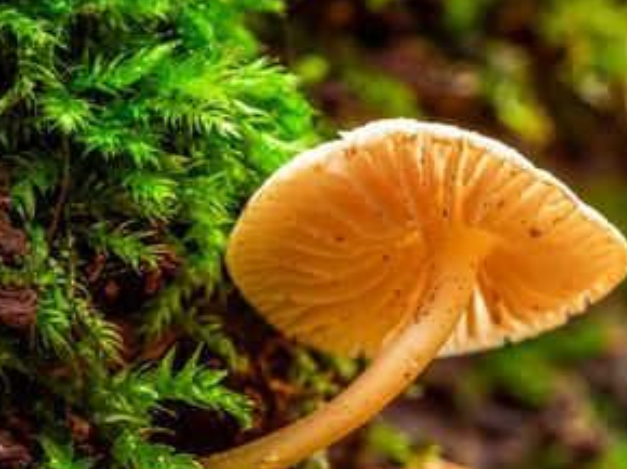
The straight-line distance between the mushroom stem at (375,377) and the mushroom at (409,266) is 0.008 m.
